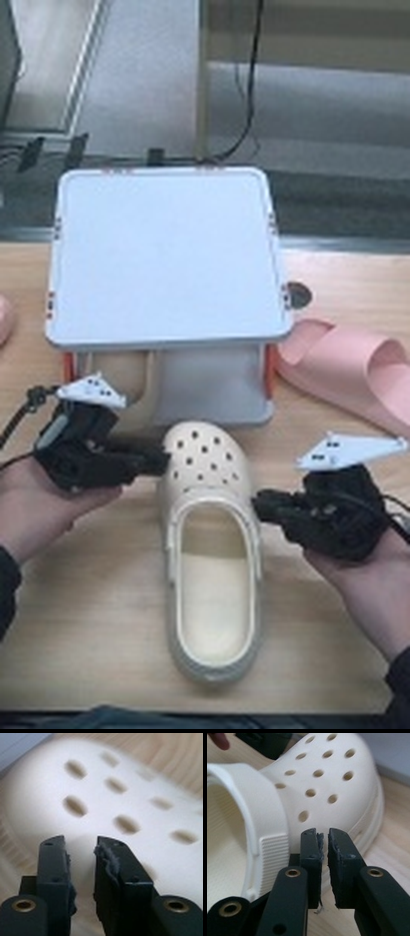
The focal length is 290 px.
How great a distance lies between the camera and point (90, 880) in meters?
0.102

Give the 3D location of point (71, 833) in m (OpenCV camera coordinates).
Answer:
(-0.011, 0.000, 0.102)

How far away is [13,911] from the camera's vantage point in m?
0.067

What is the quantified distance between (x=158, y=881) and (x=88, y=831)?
0.095 feet

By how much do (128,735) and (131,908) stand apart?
0.225 meters

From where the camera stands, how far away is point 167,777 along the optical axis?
10.43 inches

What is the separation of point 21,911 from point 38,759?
3.01 inches

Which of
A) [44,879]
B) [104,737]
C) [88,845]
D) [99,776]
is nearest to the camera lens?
[44,879]

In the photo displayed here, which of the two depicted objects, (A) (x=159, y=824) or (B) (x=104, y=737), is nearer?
(A) (x=159, y=824)

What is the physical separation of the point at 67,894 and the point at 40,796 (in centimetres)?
4.6

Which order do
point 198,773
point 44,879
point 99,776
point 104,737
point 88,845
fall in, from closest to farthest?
point 44,879
point 88,845
point 99,776
point 104,737
point 198,773

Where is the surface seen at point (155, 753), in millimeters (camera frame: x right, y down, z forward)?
(46, -71, 276)

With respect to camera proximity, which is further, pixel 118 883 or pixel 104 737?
pixel 104 737

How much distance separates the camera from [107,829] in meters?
0.106

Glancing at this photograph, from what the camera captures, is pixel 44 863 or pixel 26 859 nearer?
pixel 44 863

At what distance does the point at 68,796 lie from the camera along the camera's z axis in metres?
0.110

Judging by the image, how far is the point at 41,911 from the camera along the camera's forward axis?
67mm

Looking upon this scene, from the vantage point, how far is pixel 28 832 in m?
0.104

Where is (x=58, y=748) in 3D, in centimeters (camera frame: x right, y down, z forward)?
(-2.0, -3.9, 13.2)

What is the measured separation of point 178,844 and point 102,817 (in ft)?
0.093

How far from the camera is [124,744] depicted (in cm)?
26.3

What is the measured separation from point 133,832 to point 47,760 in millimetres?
48

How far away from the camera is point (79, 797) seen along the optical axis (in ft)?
0.365
